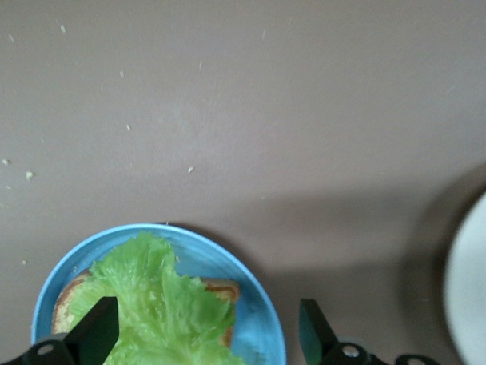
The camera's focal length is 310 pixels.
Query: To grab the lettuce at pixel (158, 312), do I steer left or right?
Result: left
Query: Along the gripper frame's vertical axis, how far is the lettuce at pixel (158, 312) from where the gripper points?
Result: 0.031m down
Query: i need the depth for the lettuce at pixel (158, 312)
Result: 0.219m
